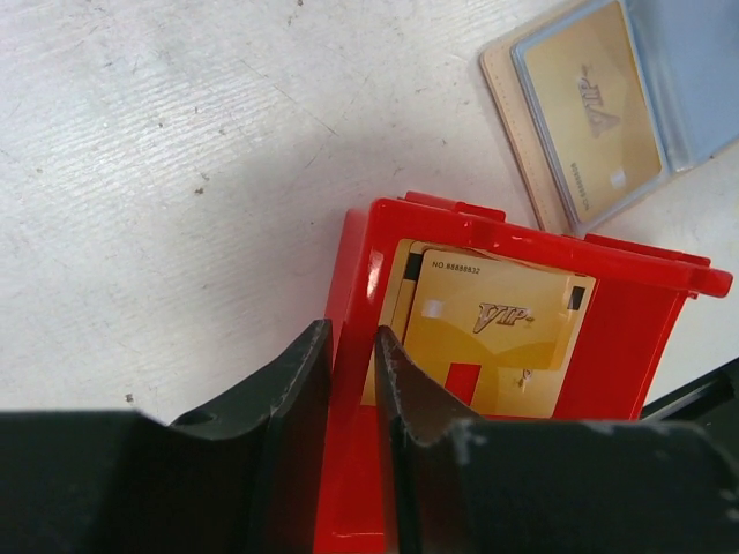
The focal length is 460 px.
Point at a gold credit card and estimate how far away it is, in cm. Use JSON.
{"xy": [581, 68], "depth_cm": 21.1}
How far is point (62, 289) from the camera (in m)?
0.183
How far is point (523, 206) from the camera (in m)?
0.223
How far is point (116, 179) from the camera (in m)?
0.177
